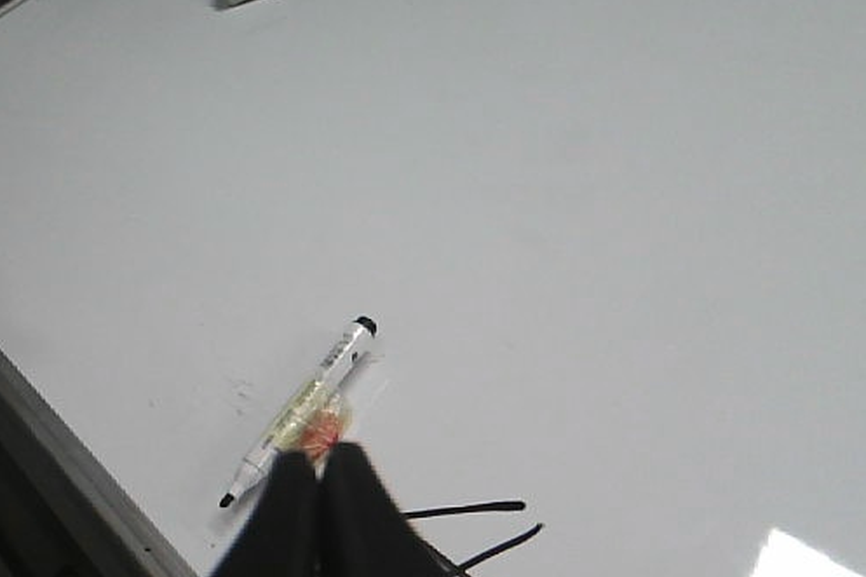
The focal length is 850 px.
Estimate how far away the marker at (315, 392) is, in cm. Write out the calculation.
Actual span ≈ 12.8 cm
Edges: (226, 506), (371, 321)
Span in the image = √((371 - 226)² + (506 - 321)²) = 235 px
Depth = focal length × actual span / span in the image = 850 × 12.8 / 235 = 46.3 cm
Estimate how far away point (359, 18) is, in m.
0.727
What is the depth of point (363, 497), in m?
0.097
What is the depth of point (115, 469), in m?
0.488
